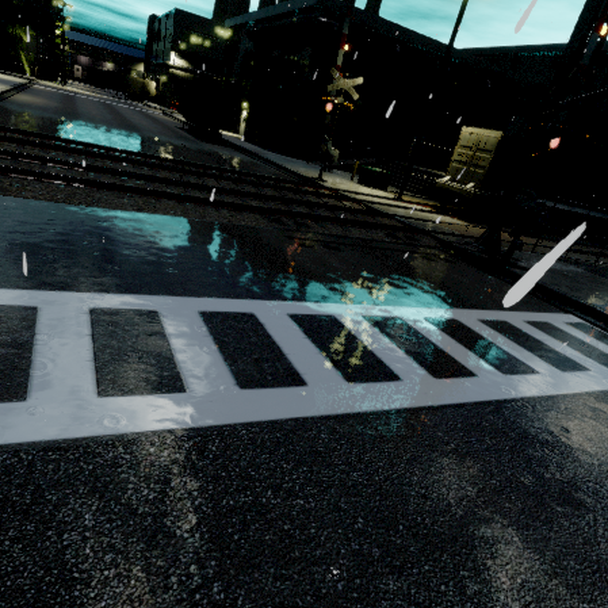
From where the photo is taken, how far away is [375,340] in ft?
21.6

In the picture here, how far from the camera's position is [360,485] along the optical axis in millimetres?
3683

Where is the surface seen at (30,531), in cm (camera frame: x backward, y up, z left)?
(-254, -142, 171)

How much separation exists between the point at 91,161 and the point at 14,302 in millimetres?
10426

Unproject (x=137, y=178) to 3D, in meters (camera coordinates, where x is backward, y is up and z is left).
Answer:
(-12.59, 3.66, 4.90)

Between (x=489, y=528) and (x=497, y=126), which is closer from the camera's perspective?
(x=489, y=528)

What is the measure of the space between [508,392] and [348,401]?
104 inches

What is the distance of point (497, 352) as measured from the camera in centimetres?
739

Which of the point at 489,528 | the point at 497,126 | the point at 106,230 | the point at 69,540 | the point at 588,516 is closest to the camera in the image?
the point at 69,540

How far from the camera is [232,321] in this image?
19.6 ft

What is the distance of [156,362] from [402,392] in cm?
295

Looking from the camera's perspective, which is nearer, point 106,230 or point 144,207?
point 106,230

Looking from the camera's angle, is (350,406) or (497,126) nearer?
(350,406)

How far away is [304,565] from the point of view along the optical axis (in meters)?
2.84

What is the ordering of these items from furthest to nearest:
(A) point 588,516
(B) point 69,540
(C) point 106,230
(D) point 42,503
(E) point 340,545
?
(C) point 106,230, (A) point 588,516, (E) point 340,545, (D) point 42,503, (B) point 69,540

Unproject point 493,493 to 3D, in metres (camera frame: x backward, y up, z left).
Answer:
(-4.04, -1.76, -1.74)

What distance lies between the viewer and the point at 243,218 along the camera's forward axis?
11.7 m

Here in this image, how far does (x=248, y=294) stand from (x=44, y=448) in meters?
4.22

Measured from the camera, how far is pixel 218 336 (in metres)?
5.47

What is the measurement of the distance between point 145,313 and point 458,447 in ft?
13.3

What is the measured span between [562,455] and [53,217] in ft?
29.6

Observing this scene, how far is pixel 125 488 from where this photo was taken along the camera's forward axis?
3.01 m

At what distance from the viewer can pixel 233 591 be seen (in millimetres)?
2551
